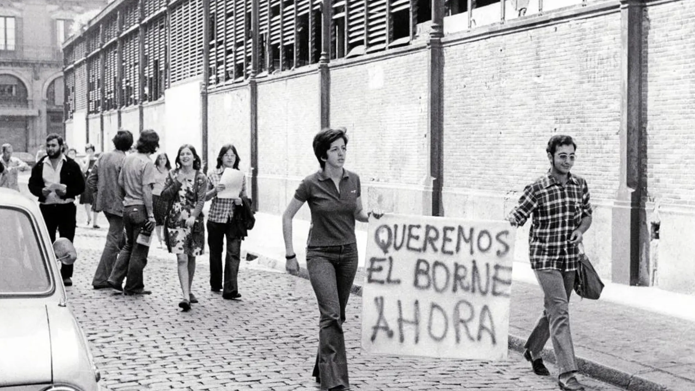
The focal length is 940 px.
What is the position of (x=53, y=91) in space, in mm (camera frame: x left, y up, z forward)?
(23260, 8225, 74732)

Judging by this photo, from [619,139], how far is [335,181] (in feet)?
20.6

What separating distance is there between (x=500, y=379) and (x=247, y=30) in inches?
821

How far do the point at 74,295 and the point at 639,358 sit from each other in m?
6.70

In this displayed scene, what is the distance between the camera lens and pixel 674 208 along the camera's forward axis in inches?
435

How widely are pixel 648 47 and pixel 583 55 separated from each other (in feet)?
3.87

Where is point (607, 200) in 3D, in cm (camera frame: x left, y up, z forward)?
(-331, -6, 1206)

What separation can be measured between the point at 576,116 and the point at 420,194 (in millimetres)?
4712

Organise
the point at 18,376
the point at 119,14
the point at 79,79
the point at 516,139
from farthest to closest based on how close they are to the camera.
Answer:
the point at 79,79
the point at 119,14
the point at 516,139
the point at 18,376

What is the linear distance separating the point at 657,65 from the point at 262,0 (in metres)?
15.9

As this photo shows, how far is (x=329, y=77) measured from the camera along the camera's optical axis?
2114 cm

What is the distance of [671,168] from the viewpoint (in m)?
11.1

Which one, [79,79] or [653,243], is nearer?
[653,243]

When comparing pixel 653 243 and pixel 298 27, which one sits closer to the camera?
pixel 653 243

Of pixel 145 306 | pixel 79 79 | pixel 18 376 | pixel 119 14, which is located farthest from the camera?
pixel 79 79

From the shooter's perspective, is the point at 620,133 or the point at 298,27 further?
the point at 298,27

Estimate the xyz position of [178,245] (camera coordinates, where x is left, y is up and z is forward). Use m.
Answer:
(1.79, -0.54, 10.04)

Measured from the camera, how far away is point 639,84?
11503mm

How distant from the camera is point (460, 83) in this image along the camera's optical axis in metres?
15.7

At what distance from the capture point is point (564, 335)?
257 inches

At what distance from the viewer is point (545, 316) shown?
22.7 ft

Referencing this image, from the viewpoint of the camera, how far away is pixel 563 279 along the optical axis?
21.9 feet

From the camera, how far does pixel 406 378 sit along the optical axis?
7.00 m
